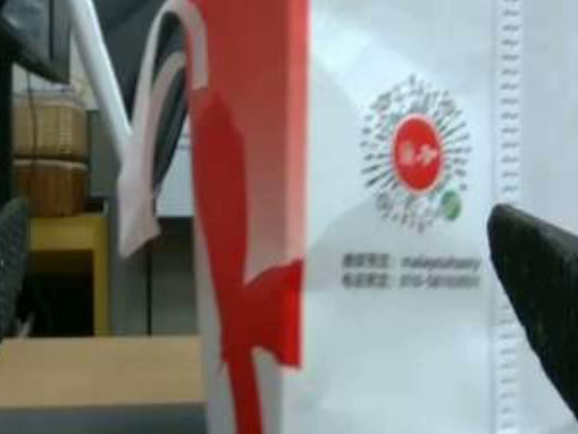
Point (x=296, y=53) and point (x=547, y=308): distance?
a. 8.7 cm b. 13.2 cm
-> b.
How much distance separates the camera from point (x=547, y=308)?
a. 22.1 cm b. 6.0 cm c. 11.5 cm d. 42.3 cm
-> c.
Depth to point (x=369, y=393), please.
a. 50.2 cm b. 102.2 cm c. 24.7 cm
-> c.
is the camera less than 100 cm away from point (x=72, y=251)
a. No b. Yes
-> a.
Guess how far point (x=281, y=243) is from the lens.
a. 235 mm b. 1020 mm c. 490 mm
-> a.
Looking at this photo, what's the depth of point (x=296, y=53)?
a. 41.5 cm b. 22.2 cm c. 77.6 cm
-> b.
